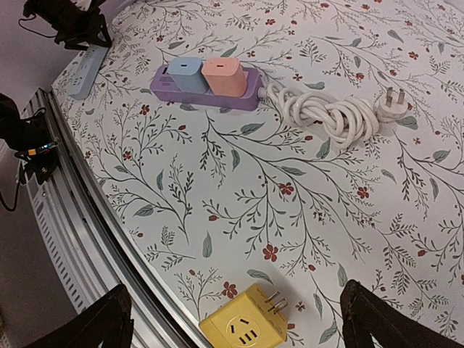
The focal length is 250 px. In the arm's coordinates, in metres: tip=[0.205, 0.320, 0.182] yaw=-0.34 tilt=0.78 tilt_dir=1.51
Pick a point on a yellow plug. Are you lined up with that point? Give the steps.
Yellow plug: at (249, 322)
Going straight down, the gripper lands at: (277, 268)
Gap right in the picture ≈ -0.020 m
Gap up in the picture ≈ -0.044 m
Picture right, in the arm's axes = (cos(yaw), sin(yaw)) = (cos(-0.34), sin(-0.34)) = (0.943, -0.333)
Picture up, in the arm's axes = (-sin(yaw), cos(yaw)) = (0.333, 0.943)
Move = gap right × picture right + gap up × picture up = -0.020 × (0.943, -0.333) + (-0.044) × (0.333, 0.943) = (-0.034, -0.035) m
Target = tip + move = (0.205, 0.320) + (-0.034, -0.035) = (0.171, 0.285) m
Distance to move = √((-0.034)² + (-0.035)²) = 0.049 m
Lined up (within 0.02 m)? 0.049 ≥ 0.02, so no
